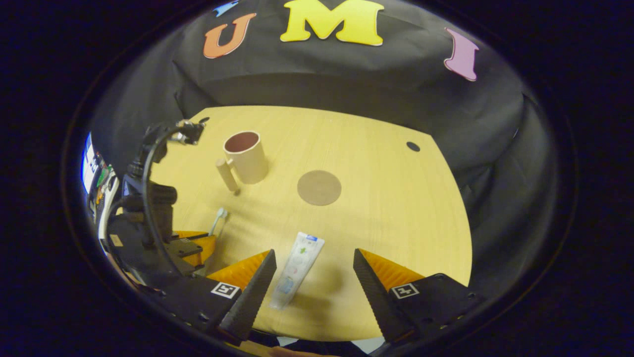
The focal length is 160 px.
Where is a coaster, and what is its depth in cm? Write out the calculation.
Location: (319, 187)
Opposite edges: (297, 188), (341, 188)
Size in the image = 341 - 297 = 44 px
Real size ≈ 9.1 cm
Distance from the camera = focal length · real size / size in the image = 160 · 9.1 / 44 = 33.1 cm
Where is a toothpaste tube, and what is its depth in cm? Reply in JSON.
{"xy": [295, 270], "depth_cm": 20.5}
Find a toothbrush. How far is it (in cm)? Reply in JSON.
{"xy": [220, 214], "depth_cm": 24.9}
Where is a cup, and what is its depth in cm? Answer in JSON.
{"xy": [245, 156], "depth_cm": 25.7}
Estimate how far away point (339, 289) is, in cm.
19.4
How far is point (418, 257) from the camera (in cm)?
22.7
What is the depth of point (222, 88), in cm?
52.8
